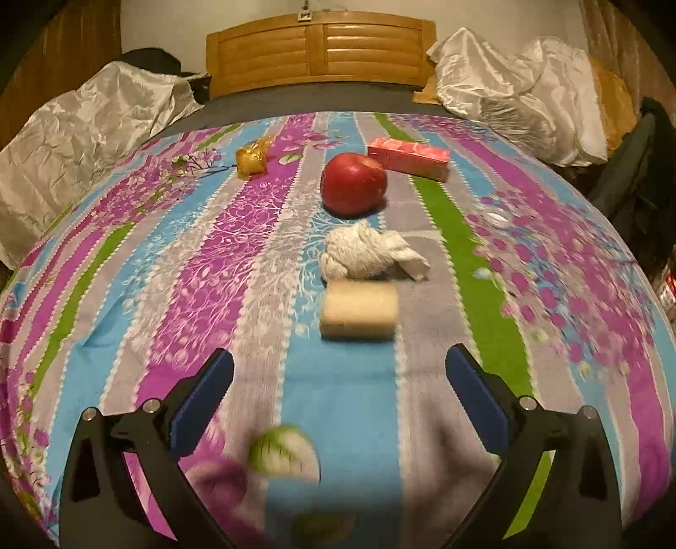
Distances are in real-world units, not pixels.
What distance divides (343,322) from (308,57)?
1741 mm

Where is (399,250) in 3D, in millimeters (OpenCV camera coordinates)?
(48, -23, 203)

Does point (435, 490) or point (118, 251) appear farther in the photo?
point (118, 251)

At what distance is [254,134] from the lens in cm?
55.3

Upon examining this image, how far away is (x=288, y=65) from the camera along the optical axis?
1.20 meters

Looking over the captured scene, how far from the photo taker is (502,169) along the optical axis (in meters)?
0.41

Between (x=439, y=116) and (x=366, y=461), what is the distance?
975 mm

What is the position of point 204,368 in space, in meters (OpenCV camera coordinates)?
(-0.053, 0.035, 0.087)

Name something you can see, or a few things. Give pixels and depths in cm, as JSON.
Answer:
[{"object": "gold wrapper", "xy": [252, 158], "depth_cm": 36.4}, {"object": "striped bedspread", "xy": [203, 262], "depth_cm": 22.9}, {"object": "crumpled white tissue", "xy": [368, 251], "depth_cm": 18.9}, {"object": "red apple", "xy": [353, 184], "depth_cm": 26.5}, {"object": "beige block", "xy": [359, 311], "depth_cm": 16.6}, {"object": "pink carton", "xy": [408, 158], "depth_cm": 36.4}]

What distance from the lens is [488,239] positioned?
252mm

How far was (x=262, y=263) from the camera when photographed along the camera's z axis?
22.4cm

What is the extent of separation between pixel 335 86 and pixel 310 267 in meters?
1.37

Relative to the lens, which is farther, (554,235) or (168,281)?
(554,235)

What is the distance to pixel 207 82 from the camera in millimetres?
1182

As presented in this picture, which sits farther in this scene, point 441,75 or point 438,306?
point 441,75

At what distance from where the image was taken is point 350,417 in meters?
0.14

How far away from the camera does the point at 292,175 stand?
0.37m

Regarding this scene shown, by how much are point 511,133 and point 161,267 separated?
1279mm
